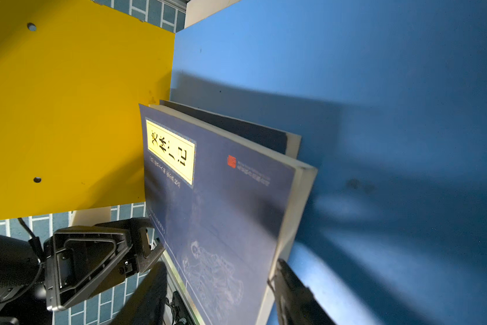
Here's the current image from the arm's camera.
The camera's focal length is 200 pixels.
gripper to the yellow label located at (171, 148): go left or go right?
left

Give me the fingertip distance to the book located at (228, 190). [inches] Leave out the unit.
1.5

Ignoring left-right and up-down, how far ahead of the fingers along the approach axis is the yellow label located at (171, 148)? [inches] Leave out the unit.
3.5

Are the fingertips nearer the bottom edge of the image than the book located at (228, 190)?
yes

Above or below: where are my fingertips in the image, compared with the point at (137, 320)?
above

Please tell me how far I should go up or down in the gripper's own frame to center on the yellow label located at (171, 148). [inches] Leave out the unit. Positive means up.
0.8

